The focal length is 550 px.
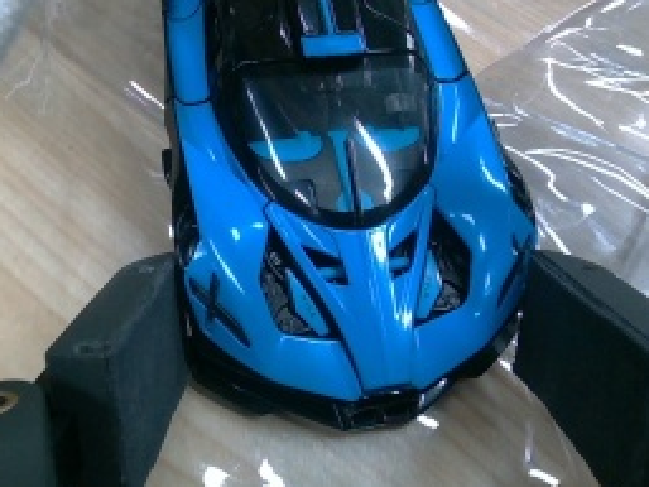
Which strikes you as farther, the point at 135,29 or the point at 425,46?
the point at 135,29

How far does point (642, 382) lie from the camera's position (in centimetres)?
6.6

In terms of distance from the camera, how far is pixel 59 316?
0.365ft

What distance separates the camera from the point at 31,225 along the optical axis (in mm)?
121

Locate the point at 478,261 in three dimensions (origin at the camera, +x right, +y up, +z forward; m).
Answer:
(0.025, -0.003, 0.089)

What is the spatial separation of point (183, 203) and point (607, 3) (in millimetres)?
181

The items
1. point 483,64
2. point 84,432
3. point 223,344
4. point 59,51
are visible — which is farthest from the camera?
point 483,64

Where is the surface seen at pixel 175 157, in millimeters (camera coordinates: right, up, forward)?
(-25, 14, 92)

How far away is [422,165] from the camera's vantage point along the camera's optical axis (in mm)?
90

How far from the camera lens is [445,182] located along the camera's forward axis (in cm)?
9.1

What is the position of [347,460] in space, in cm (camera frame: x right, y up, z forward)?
(0.4, -4.2, 10.5)

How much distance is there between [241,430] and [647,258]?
0.358 ft

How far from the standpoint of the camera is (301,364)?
84mm

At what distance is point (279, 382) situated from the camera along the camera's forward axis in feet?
0.274

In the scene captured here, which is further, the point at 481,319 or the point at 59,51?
the point at 59,51

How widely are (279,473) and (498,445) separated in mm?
45

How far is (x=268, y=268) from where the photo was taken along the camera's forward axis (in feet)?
0.279

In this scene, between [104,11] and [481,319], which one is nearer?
[481,319]

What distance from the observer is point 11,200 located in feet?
0.404

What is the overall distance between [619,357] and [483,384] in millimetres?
50

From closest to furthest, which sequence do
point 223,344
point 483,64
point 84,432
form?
point 84,432 < point 223,344 < point 483,64

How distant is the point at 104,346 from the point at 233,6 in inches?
2.44

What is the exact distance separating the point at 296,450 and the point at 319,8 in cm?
8.1
